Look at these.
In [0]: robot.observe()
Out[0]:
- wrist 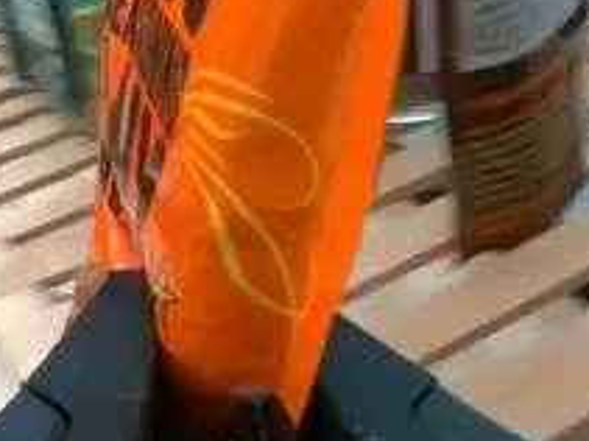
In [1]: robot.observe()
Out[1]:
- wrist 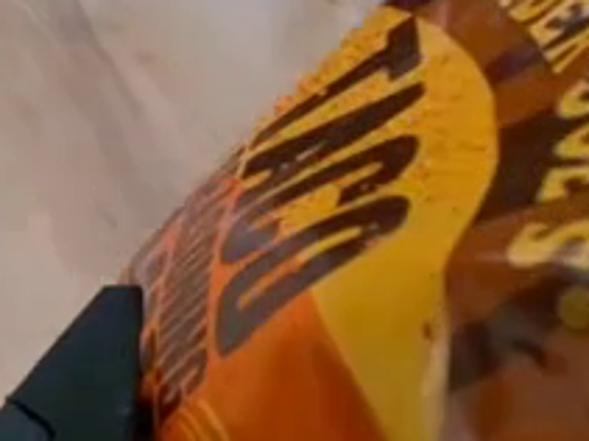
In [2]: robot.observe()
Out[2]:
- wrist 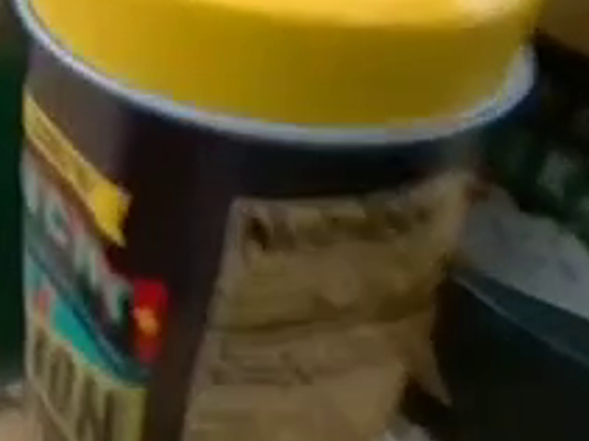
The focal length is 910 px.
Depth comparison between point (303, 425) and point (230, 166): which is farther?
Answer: point (303, 425)
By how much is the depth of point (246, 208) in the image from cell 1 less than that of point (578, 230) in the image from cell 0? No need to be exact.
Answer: 143 millimeters
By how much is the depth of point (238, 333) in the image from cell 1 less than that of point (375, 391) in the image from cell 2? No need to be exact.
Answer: 33 millimeters
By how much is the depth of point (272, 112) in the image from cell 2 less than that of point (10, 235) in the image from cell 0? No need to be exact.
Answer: 178 millimeters
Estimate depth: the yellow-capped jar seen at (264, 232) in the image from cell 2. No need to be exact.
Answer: roughly 81 millimeters
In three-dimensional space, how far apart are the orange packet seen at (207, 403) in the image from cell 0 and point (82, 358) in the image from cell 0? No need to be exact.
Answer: roughly 12 millimeters
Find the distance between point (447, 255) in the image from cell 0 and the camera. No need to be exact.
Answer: roughly 228 millimeters
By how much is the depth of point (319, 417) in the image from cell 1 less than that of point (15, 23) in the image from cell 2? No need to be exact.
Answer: 60 millimeters
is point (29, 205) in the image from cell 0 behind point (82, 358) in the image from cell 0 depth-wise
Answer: yes
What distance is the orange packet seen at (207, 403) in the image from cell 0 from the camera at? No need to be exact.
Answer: roughly 80 millimeters
